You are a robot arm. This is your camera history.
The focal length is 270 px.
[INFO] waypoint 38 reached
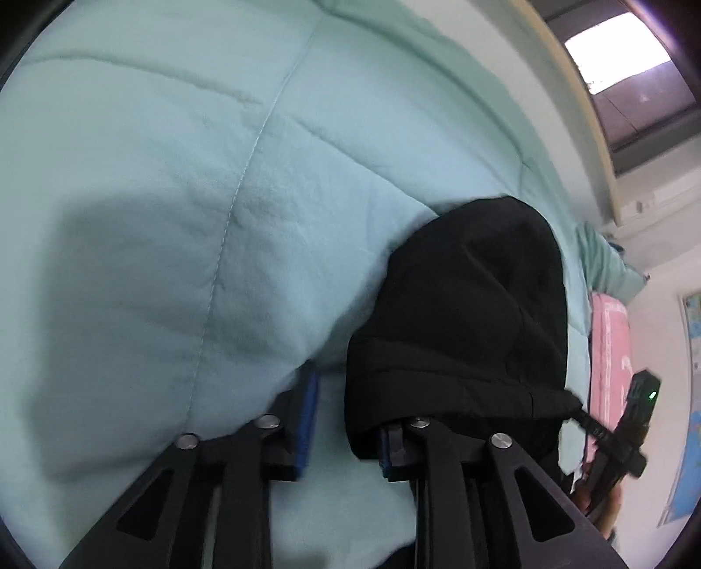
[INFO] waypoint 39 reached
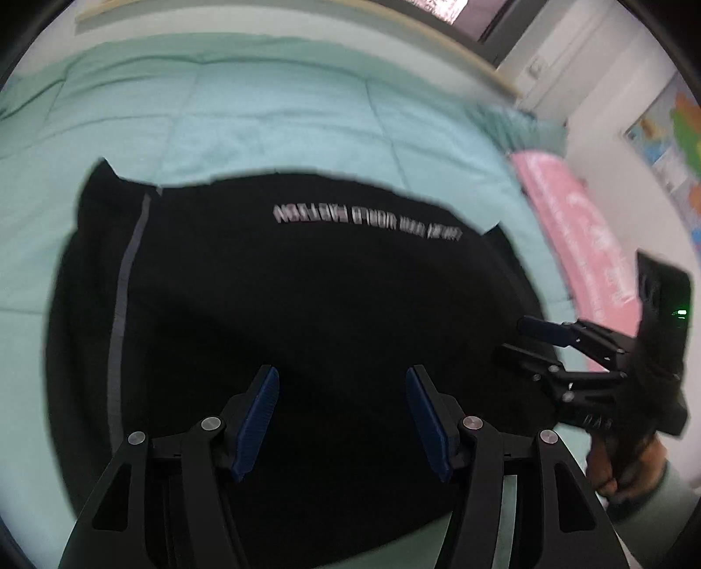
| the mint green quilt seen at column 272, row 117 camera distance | 33.6 cm |
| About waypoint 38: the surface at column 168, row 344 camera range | 8.3 cm |
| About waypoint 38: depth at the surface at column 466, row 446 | 7.2 cm |
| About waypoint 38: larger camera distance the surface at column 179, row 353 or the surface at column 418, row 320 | The surface at column 418, row 320 |
